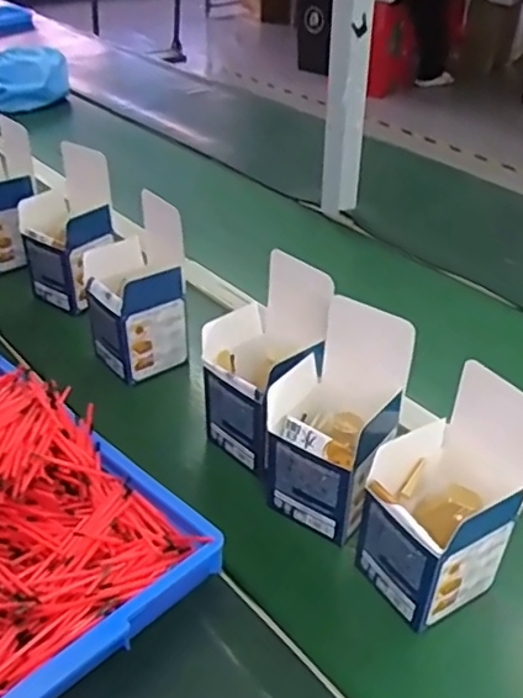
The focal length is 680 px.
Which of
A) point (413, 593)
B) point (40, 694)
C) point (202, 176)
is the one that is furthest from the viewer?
point (202, 176)

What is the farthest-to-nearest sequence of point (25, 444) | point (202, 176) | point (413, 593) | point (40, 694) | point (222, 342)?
point (202, 176) > point (222, 342) > point (25, 444) > point (413, 593) > point (40, 694)

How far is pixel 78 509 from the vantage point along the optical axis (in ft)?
1.794

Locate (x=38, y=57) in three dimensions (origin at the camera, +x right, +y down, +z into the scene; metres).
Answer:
(-0.510, -0.666, 1.643)

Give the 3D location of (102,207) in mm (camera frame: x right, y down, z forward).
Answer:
(-197, -175, 875)

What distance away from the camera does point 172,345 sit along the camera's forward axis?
2.561ft

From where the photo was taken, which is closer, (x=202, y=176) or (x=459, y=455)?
(x=459, y=455)

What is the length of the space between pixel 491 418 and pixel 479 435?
19 mm

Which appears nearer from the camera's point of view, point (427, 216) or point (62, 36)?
point (427, 216)

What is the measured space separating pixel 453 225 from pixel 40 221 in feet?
2.059

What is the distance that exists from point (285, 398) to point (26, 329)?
0.473m

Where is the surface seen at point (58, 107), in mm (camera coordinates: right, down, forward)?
(-494, -585, 1734)

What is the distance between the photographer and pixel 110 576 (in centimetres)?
50.2

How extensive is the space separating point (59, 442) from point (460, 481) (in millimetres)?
328

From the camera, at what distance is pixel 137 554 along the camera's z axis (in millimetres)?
522

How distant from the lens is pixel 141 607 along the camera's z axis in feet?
1.549

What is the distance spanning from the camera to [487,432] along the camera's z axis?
0.496m

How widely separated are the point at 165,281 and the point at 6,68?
1.072 meters

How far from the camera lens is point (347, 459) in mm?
550

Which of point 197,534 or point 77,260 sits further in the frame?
point 77,260

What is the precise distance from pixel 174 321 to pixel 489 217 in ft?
1.924

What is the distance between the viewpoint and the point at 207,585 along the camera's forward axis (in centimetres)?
53.2

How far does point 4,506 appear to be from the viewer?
1.730ft
